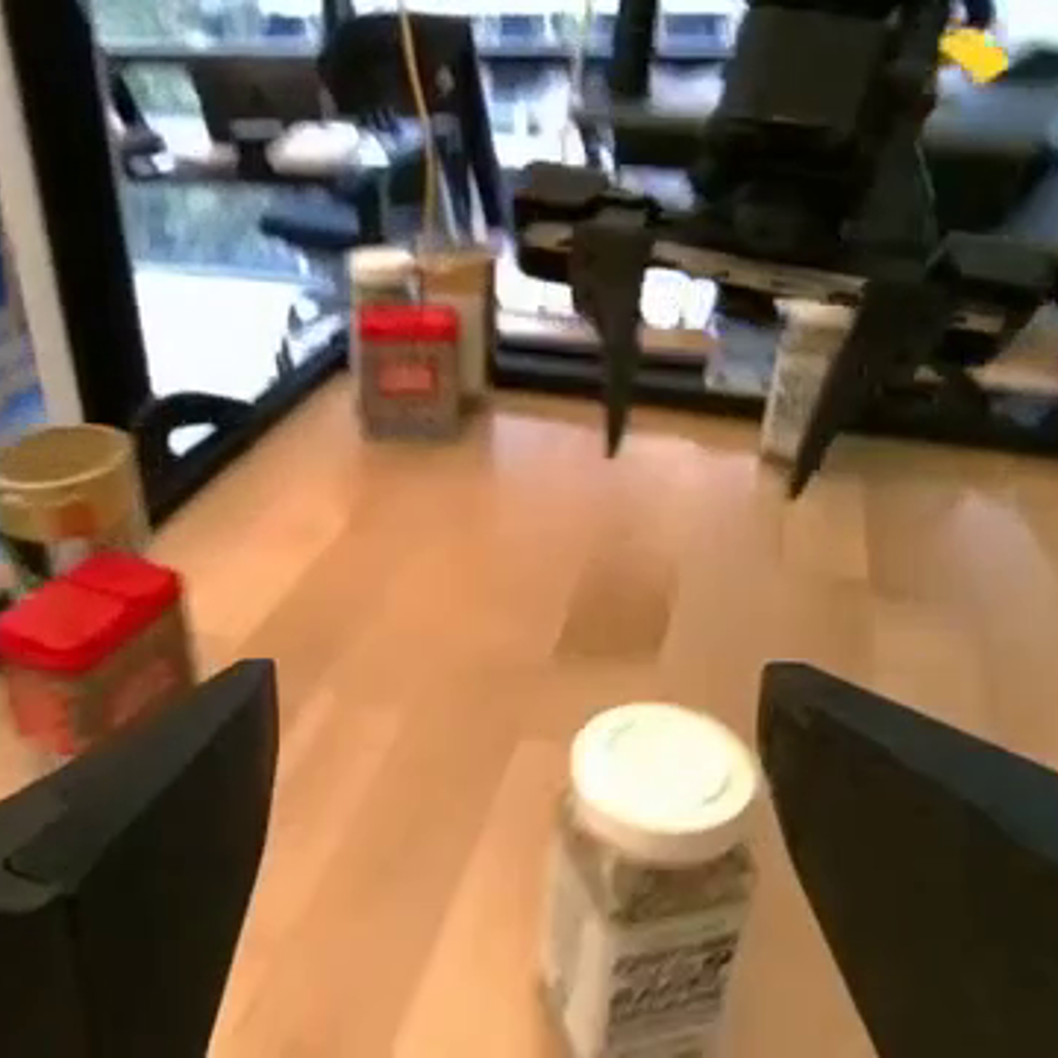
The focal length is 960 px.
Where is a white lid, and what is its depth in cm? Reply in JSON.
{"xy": [668, 768], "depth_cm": 23.3}
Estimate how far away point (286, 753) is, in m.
0.394
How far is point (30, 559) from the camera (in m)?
0.380
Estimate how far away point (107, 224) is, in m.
1.351
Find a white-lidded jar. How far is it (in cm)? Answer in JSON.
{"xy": [653, 868], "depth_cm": 22.5}
